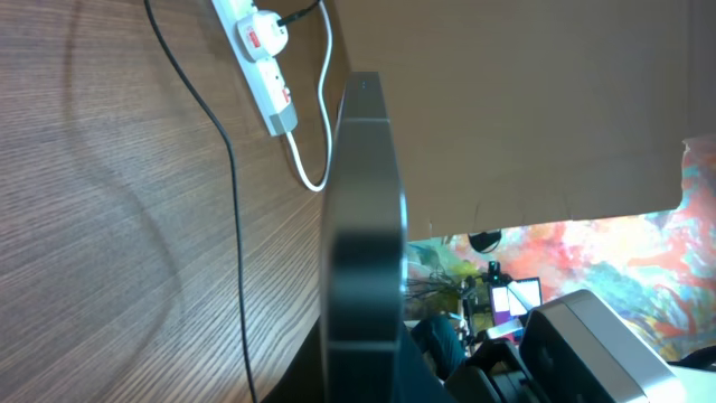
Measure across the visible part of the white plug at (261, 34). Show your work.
Physical size ≈ 4.9 cm
Opposite edges: (242, 44), (280, 26)
Size in pixels = √((280 − 242)² + (44 − 26)²) = 42 px
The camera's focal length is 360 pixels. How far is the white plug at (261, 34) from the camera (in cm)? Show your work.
Depth = focal length × physical size / size in pixels = 360 × 4.9 / 42 = 42.0 cm
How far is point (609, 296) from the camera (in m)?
2.515
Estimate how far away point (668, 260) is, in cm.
239.8
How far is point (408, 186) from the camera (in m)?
0.914
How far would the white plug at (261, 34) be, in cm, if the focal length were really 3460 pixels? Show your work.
Depth = focal length × physical size / size in pixels = 3460 × 4.9 / 42 = 403.7 cm
